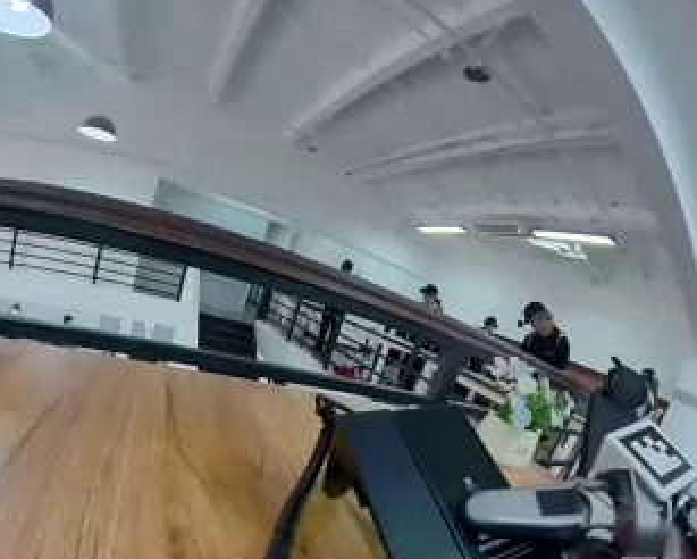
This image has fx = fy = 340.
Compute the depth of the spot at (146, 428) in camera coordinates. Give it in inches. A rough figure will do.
Looks like 11 in.

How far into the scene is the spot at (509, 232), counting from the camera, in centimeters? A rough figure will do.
I'd estimate 527 cm.

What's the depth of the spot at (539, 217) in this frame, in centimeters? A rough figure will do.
Close to 498 cm.

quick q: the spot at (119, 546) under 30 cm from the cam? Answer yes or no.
yes

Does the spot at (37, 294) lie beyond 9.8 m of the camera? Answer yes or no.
no

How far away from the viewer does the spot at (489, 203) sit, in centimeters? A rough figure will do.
The camera is 563 cm from the spot at (489, 203).

